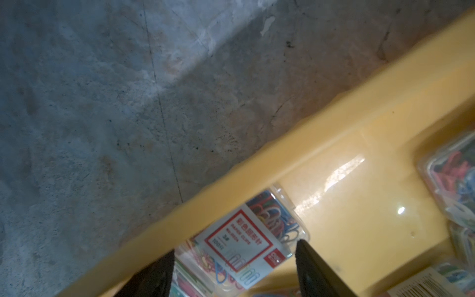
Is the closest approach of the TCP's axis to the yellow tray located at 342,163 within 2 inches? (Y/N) N
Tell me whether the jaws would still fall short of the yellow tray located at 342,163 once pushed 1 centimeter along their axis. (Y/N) Y
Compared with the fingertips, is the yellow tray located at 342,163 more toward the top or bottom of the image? top
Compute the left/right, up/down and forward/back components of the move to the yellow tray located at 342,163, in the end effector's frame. right by 2.8 inches, then up by 1.2 inches, then forward by 1.3 inches
